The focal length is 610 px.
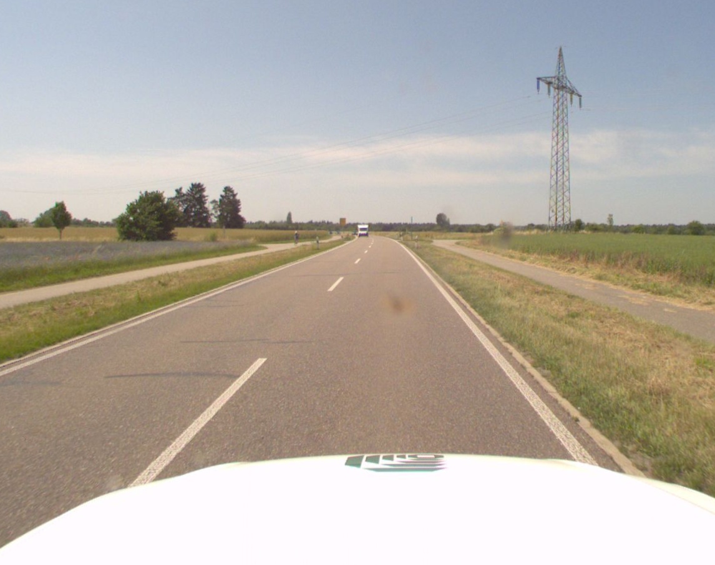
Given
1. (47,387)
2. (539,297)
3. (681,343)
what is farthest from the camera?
(539,297)

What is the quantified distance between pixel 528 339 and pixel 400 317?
297 centimetres

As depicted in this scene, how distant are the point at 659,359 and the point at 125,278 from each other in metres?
19.6

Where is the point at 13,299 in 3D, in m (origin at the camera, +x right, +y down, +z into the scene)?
(-8.78, 0.36, 16.10)

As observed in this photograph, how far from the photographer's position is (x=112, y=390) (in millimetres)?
6199

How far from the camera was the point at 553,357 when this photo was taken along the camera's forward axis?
264 inches

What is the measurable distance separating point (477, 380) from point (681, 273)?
15.1 metres

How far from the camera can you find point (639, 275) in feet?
60.5

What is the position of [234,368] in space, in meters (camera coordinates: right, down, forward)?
(-1.33, 0.92, 6.86)

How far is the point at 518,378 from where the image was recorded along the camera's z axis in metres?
6.09

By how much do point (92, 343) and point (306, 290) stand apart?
6.92 m

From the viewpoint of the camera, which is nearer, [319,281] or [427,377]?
[427,377]

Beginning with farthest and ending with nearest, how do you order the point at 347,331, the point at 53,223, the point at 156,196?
the point at 156,196 → the point at 53,223 → the point at 347,331

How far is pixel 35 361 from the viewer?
7.79m

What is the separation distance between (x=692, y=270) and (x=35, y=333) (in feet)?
55.6

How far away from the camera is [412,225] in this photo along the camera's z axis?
7336 cm

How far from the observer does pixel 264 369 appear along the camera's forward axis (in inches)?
267

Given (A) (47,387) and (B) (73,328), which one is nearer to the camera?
(A) (47,387)

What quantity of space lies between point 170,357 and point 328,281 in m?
10.3

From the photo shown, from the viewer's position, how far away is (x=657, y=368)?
594 centimetres

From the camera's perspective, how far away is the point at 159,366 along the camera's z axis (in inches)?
280

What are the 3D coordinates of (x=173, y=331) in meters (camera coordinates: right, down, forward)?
(-2.81, 0.72, 9.57)

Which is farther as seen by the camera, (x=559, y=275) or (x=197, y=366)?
(x=559, y=275)
